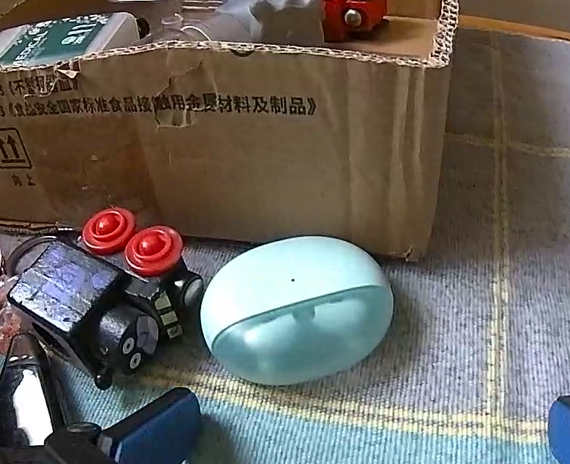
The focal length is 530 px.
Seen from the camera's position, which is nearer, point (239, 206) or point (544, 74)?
point (239, 206)

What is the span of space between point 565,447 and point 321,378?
74 millimetres

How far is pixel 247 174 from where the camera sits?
17.4 centimetres

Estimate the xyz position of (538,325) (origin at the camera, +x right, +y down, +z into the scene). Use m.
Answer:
(0.083, 0.031, 0.163)

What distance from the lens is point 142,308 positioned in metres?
0.159

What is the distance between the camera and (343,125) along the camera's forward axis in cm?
15.4

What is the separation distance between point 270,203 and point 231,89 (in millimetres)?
43

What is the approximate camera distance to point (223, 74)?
0.499ft

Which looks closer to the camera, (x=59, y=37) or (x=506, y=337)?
(x=506, y=337)

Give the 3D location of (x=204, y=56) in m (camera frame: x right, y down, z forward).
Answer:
(-0.024, -0.051, 0.150)

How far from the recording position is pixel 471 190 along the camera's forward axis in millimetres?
219

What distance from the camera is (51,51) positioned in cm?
23.4

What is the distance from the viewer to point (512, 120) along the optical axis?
10.25 inches

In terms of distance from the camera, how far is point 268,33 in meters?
0.240

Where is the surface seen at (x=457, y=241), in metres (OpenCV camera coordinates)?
(0.065, 0.003, 0.197)

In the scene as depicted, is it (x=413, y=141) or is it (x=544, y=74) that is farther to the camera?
(x=544, y=74)

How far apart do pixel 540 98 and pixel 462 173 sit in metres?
0.098

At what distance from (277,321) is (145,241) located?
51 mm

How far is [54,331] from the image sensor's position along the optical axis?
15.0cm

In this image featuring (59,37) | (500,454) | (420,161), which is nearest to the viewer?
(500,454)

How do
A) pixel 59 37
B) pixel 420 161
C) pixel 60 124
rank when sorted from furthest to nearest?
pixel 59 37 → pixel 60 124 → pixel 420 161

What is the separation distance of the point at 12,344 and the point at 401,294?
0.446 feet
